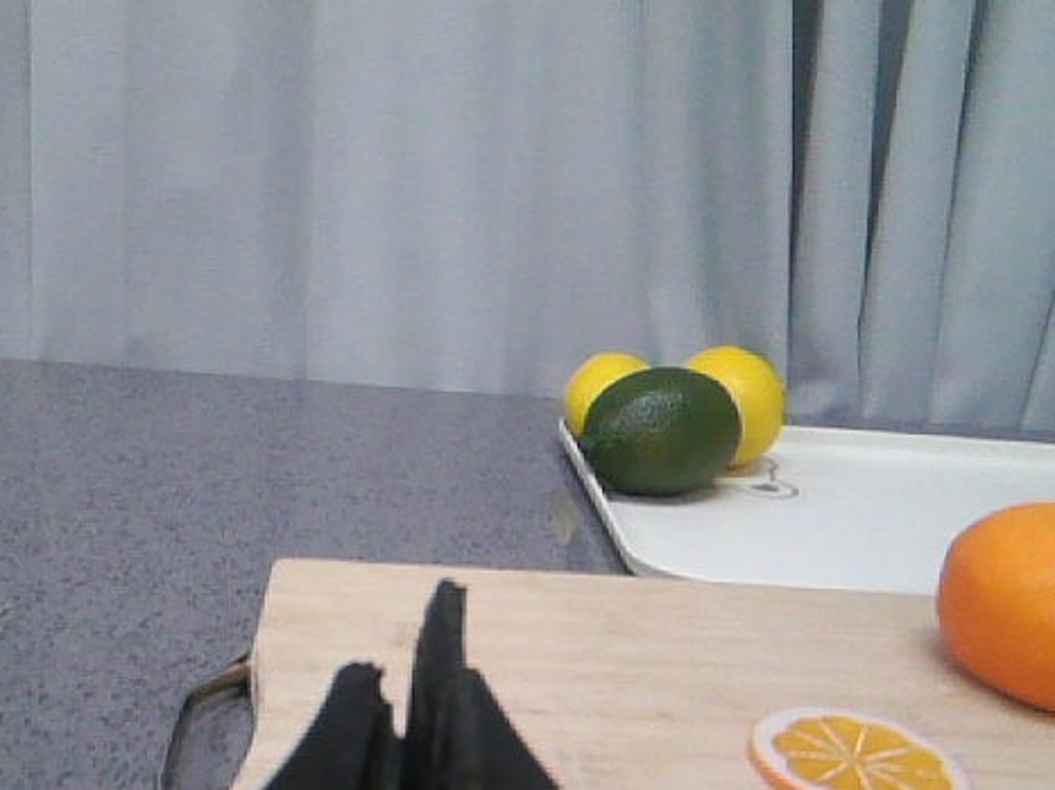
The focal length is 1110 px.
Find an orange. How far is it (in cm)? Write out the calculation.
Position in the image: (1040, 587)
Edges: (1039, 503), (1039, 705)
Size in pixels = 705 - 503 = 202 px
Actual size ~ 6.6 cm
Distance = focal length * actual size / size in pixels = 1110 * 6.6 / 202 = 36.3 cm
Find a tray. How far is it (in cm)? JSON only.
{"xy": [838, 508], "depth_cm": 58.4}
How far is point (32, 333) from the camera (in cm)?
74.7
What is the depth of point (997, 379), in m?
0.809
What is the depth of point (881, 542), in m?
0.532
